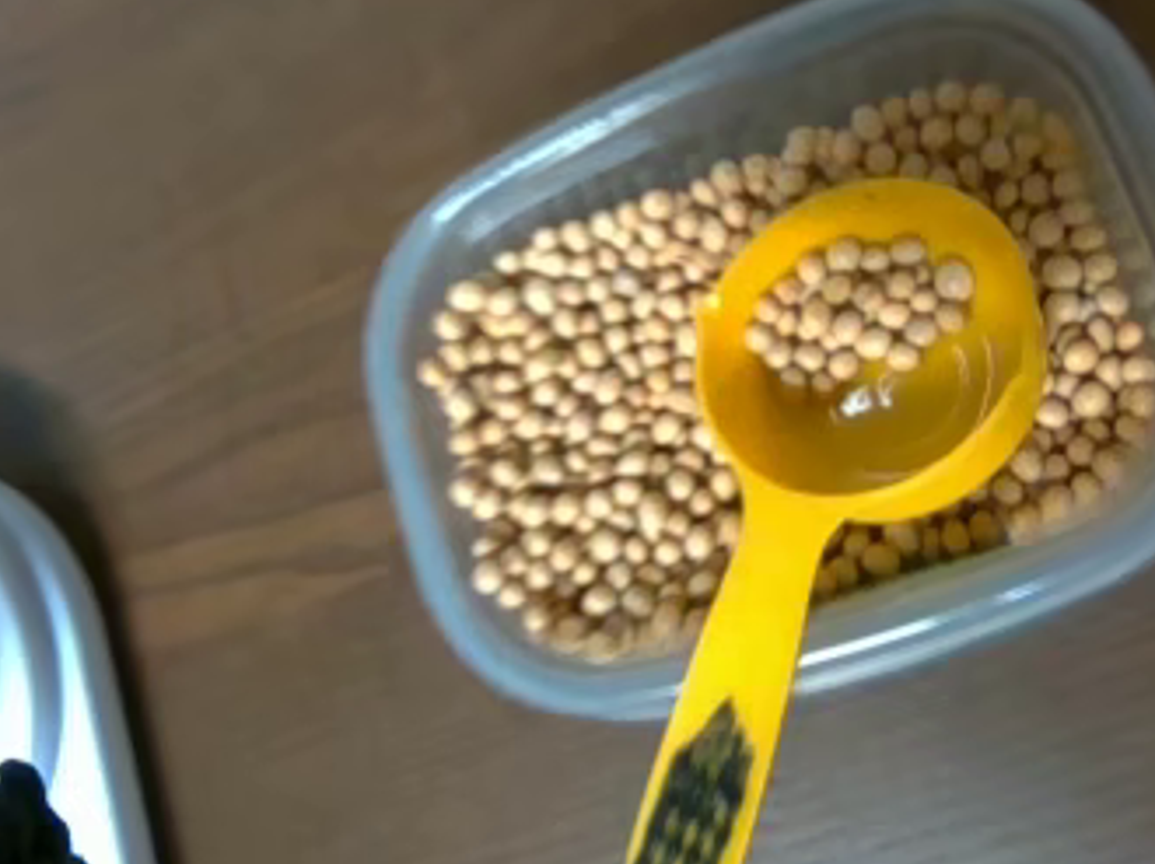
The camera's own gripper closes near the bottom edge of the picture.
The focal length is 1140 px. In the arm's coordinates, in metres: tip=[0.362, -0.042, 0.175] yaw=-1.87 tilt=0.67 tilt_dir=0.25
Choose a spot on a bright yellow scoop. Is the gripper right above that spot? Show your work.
Bright yellow scoop: at (873, 452)
Going straight down, the gripper lands at: (904, 687)
Offset right in the image ≈ 0.003 m
Offset up in the image ≈ 0.049 m
Image right, in the arm's axes = (cos(yaw), sin(yaw)) = (cos(-1.87), sin(-1.87)) = (-0.295, -0.956)
Image up, in the arm's axes = (-sin(yaw), cos(yaw)) = (0.956, -0.295)
Move = offset right × image right + offset up × image up = 0.003 × (-0.295, -0.956) + 0.049 × (0.956, -0.295) = (0.046, -0.017) m
New position = tip + move = (0.362, -0.042) + (0.046, -0.017) = (0.408, -0.059) m
Length of the move = √(0.046² + (-0.017)²) = 0.049 m
Lined up (within 0.02 m)? 0.049 ≥ 0.02, so no
